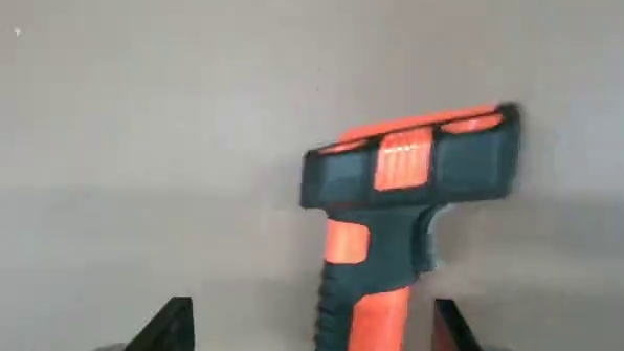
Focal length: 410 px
[request] Move the end effector until it points at the scanner at (x=403, y=190) — how far in each direction, sideways and vertical? Reply in plain English.
[reply] Correction is 3.5 centimetres right and 4.1 centimetres up.
[request] how far forward must the claw go to be level with the scanner at (x=403, y=190)
Reply in plain English.
[reply] The scanner at (x=403, y=190): 1.8 centimetres.
